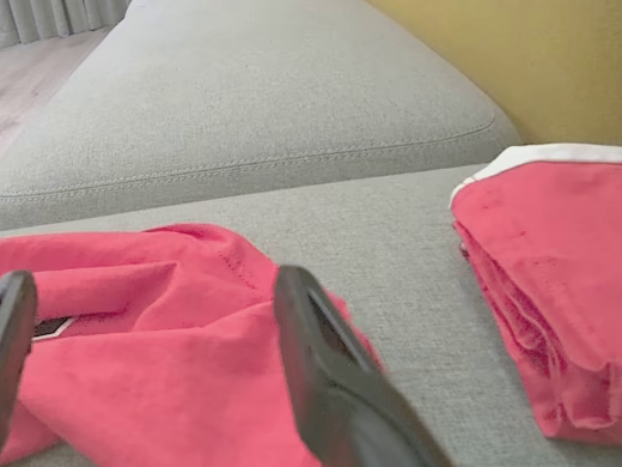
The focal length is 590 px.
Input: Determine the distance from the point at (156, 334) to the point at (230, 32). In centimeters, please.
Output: 78.1 cm
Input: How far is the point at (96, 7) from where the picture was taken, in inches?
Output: 129.7 in
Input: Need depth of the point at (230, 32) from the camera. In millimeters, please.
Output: 915 mm
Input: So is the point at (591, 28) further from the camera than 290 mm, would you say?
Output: yes
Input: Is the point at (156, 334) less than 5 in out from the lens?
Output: no
